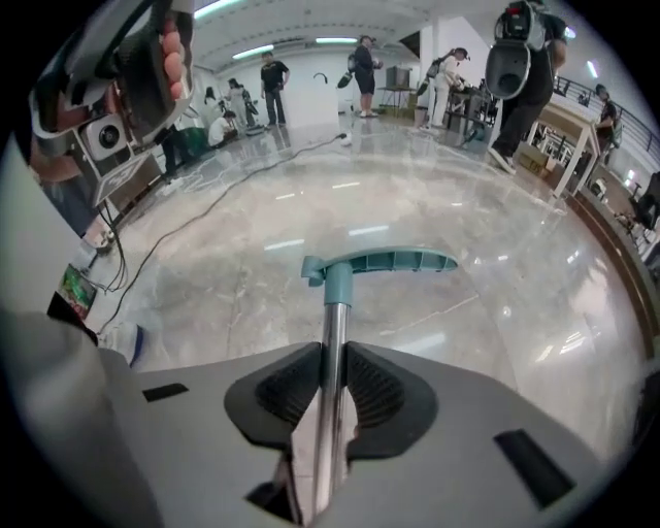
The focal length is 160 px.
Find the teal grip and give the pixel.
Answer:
[384,261]

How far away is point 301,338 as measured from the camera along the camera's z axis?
21.1 centimetres

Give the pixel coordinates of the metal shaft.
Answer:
(332,330)

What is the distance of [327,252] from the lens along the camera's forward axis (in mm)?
299

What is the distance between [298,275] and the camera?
0.274 m

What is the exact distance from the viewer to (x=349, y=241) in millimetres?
311
